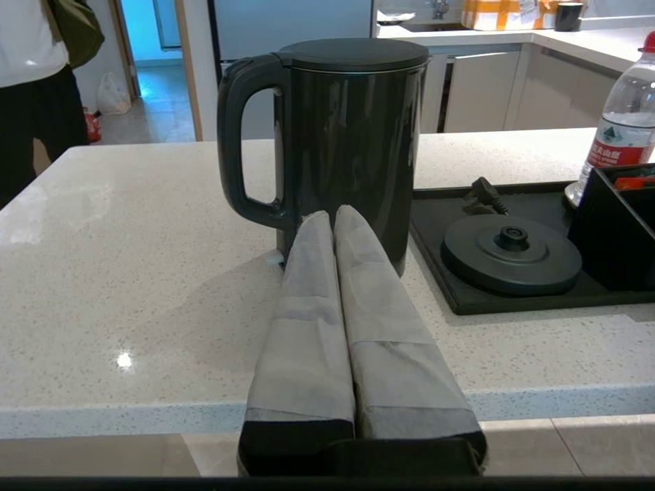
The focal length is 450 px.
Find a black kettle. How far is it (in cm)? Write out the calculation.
Pixel: (345, 144)
Opposite edges: (216, 136), (415, 159)
Size in the image = sqrt((415 - 216)^2 + (159 - 136)^2) = 200 px
Real size ≈ 17.5 cm
Distance from the camera = focal length * real size / size in the image = 450 * 17.5 / 200 = 39.4 cm
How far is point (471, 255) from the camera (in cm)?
48.2
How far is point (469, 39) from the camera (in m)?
1.975
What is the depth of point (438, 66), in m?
2.021
